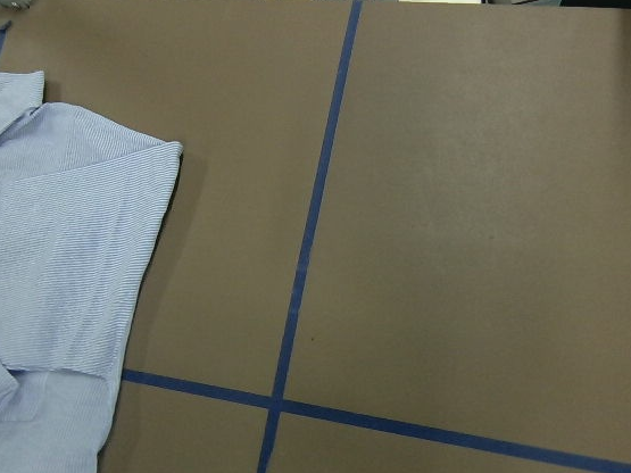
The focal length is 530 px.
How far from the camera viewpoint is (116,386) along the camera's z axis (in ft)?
1.47

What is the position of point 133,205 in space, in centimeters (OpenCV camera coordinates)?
(-17.3, -3.0, 50.3)

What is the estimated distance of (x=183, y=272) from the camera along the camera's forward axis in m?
0.48

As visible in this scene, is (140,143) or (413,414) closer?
(413,414)

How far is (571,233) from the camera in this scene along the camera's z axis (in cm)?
43.1

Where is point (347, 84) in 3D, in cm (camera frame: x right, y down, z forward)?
(3.1, -14.7, 51.0)

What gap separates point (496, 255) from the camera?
1.430 feet

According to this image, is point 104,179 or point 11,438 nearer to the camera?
point 11,438

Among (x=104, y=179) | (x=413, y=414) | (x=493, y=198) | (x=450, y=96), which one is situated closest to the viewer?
(x=413, y=414)

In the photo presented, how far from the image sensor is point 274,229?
47.8 cm

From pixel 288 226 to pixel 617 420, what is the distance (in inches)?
11.90

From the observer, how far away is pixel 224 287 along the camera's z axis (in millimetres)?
469

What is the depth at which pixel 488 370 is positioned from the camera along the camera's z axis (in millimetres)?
410

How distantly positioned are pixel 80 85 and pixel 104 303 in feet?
0.81

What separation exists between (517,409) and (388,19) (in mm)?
379

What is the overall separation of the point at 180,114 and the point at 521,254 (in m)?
0.35

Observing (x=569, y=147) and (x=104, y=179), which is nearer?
(x=569, y=147)

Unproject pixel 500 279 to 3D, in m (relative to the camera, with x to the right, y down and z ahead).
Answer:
(0.152, 0.035, 0.429)

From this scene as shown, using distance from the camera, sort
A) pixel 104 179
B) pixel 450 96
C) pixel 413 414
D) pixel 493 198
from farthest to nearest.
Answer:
pixel 104 179 > pixel 450 96 > pixel 493 198 > pixel 413 414

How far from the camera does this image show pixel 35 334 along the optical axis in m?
0.48

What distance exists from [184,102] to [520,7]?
1.115 ft

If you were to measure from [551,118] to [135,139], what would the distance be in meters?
0.40

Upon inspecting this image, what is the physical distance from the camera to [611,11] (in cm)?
48.5
